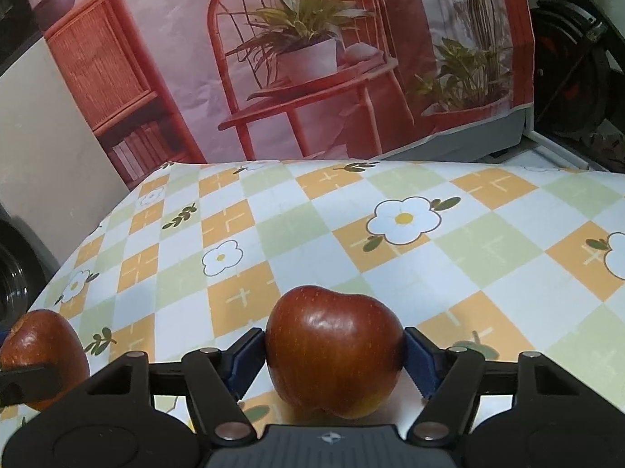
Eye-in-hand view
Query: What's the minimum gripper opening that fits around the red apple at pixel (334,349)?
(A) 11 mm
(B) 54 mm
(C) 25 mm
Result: B
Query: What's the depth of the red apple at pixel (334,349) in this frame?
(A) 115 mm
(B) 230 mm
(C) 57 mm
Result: A
